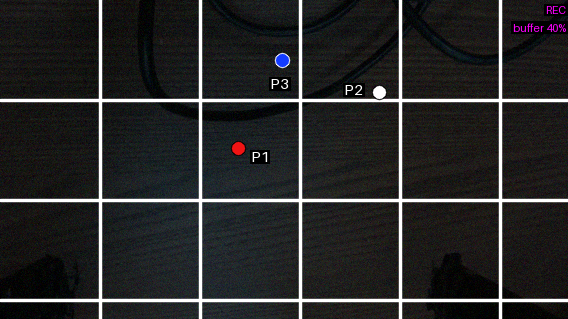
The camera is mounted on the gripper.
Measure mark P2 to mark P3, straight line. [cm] around 6.3 cm
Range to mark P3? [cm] around 20.8 cm
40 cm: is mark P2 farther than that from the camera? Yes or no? no
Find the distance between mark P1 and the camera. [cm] around 23.0 cm
